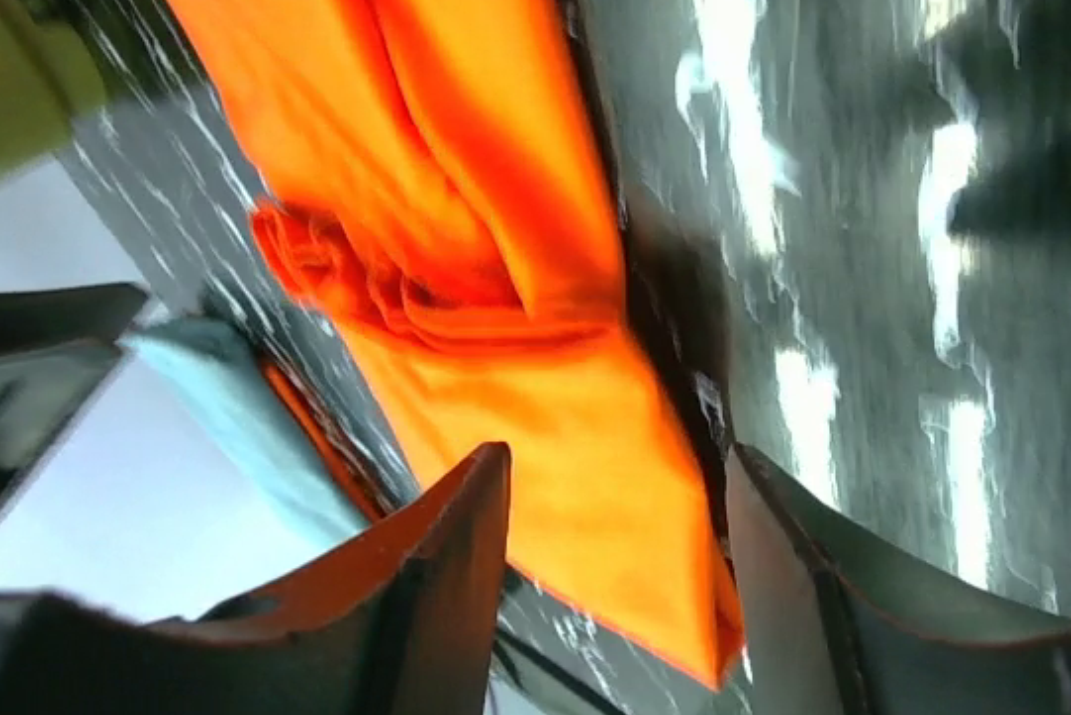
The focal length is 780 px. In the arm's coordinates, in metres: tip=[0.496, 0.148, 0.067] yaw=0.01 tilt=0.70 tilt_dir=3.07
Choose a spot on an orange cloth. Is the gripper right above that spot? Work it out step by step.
Orange cloth: at (369, 18)
Where the gripper would land: (781, 296)
Error right in the picture ≈ -0.123 m
Error up in the picture ≈ 0.036 m
Picture right, in the arm's axes = (cos(yaw), sin(yaw)) = (cos(0.01), sin(0.01)) = (1.000, 0.010)
Picture up, in the arm's axes = (-sin(yaw), cos(yaw)) = (-0.010, 1.000)
Move = error right × picture right + error up × picture up = -0.123 × (1.000, 0.010) + 0.036 × (-0.010, 1.000) = (-0.123, 0.035) m
Goal = tip + move = (0.496, 0.148) + (-0.123, 0.035) = (0.373, 0.183) m
Distance to move = √((-0.123)² + 0.035²) = 0.128 m
Lined up (within 0.02 m)? 0.128 ≥ 0.02, so no
